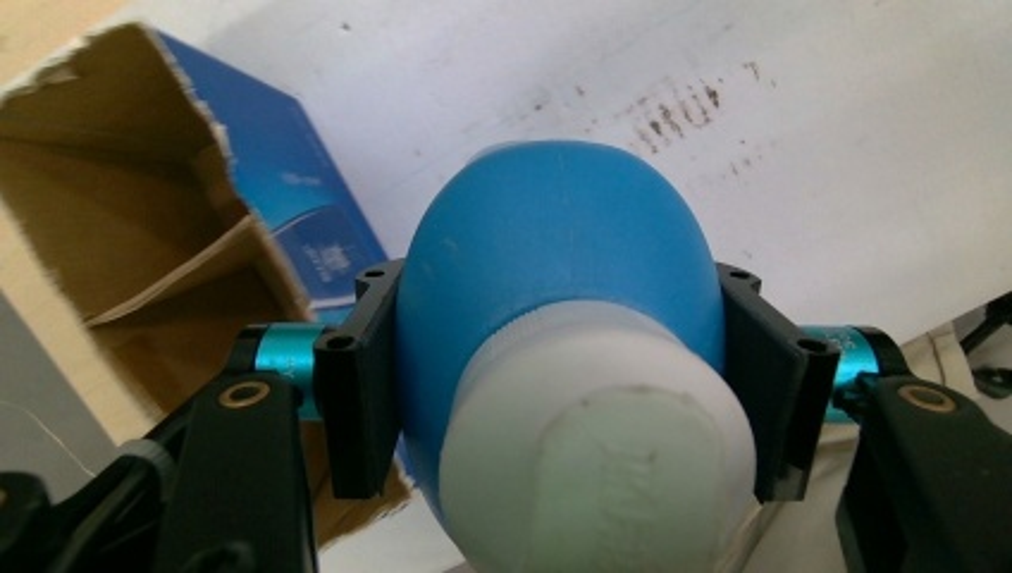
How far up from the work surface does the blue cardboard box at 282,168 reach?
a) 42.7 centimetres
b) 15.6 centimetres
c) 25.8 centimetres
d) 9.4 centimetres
b

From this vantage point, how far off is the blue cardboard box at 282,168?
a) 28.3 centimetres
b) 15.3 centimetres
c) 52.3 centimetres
a

